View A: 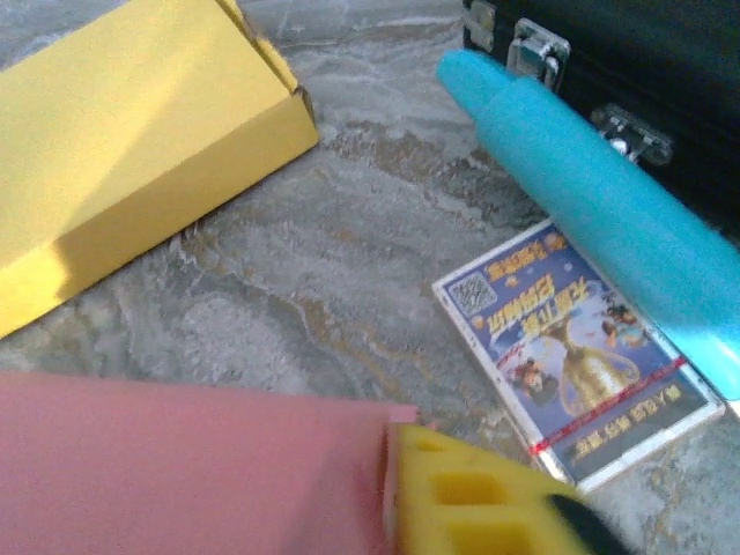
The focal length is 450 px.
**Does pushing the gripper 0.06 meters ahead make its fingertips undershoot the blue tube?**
yes

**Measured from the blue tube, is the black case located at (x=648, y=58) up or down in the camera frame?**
up

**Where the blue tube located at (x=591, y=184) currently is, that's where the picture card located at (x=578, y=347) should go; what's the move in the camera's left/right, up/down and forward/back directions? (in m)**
0.003 meters right; 0.058 meters up; 0.002 meters back

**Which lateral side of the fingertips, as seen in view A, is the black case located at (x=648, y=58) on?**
right

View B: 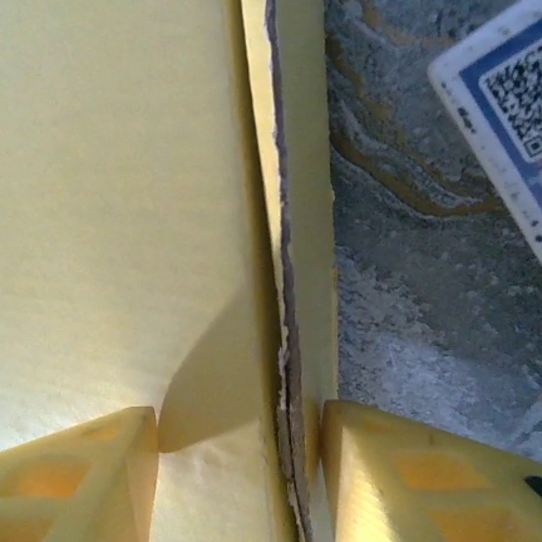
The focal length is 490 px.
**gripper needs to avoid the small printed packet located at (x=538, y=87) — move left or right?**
left

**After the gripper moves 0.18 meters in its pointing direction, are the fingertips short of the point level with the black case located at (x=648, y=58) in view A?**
no

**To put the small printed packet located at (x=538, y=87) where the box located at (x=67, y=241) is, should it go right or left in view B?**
left

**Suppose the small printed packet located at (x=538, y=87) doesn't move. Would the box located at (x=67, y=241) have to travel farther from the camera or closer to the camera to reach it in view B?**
closer

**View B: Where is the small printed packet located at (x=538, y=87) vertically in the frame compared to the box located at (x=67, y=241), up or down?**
up

